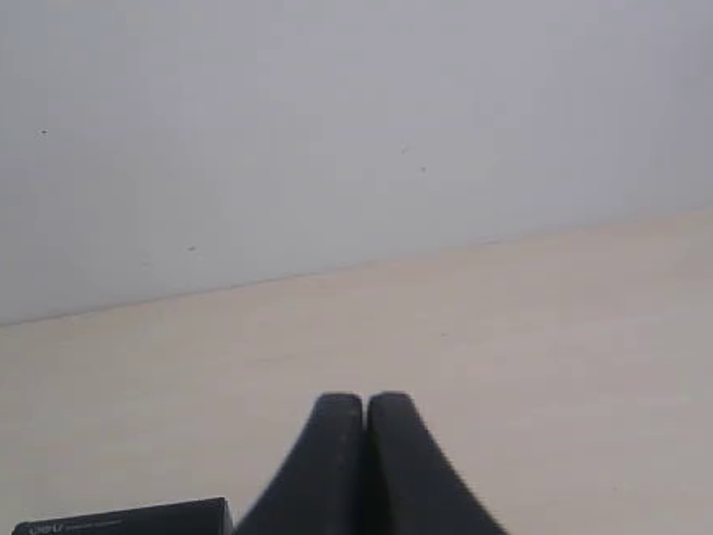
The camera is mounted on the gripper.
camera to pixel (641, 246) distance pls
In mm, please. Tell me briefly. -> In camera coordinates, pixel (641, 246) has a depth of 650 millimetres.
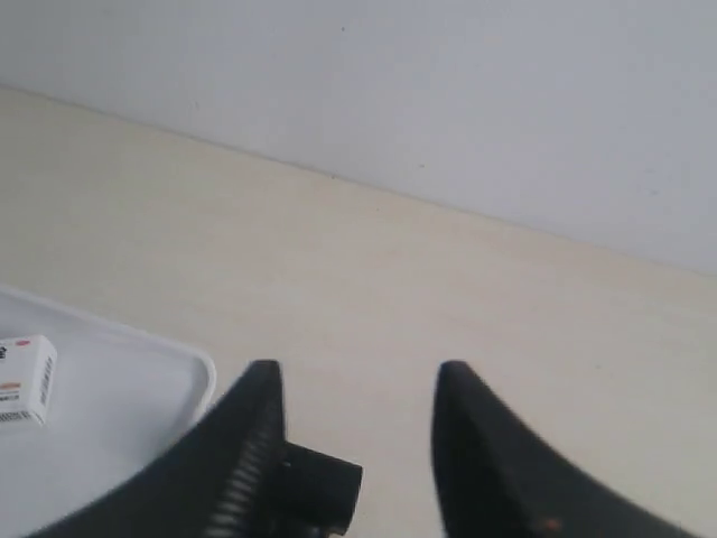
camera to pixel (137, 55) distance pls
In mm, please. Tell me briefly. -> In camera coordinates, pixel (137, 55) has a depth of 566 millimetres.
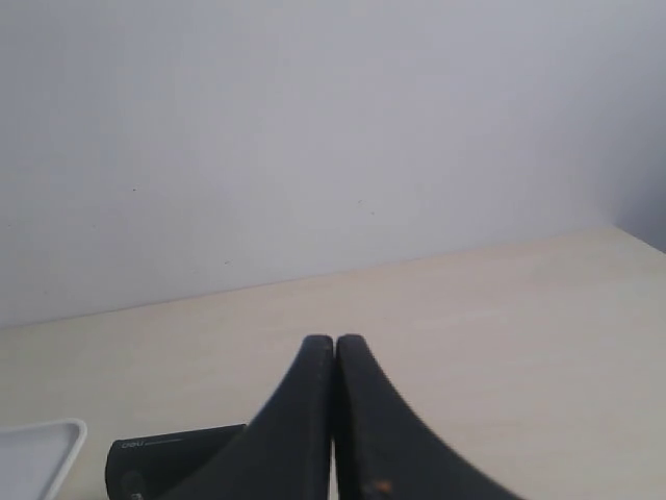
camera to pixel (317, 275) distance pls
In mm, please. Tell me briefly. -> In camera coordinates, pixel (317, 275) has a depth of 709 millimetres.
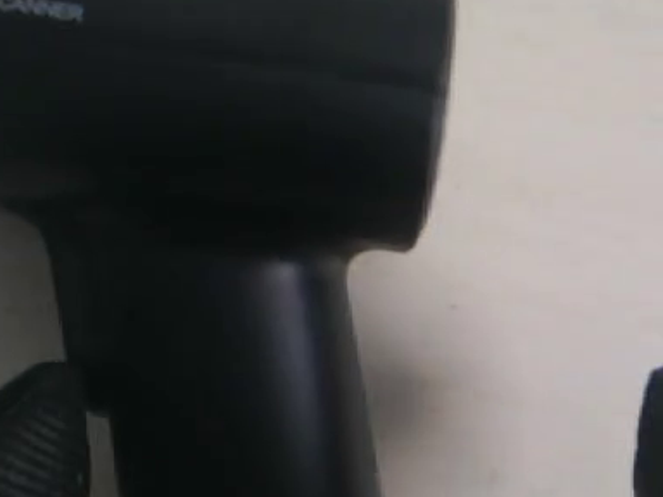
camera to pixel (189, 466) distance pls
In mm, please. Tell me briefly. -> In camera coordinates, pixel (189, 466) has a depth of 111 millimetres.
